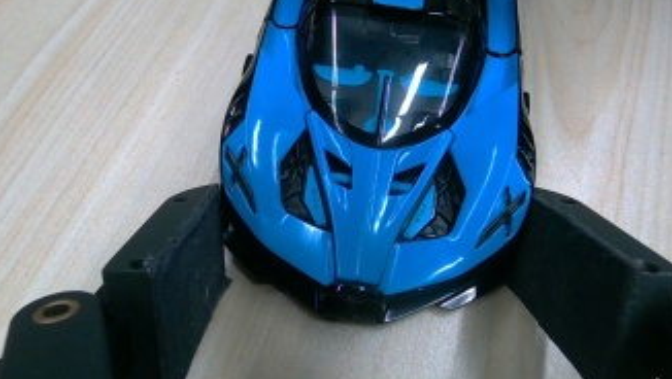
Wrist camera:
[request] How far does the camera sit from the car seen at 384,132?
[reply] About 86 mm.
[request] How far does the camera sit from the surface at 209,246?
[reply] About 82 mm.
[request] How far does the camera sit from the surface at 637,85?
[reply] About 134 mm.
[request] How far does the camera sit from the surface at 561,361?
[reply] About 98 mm.
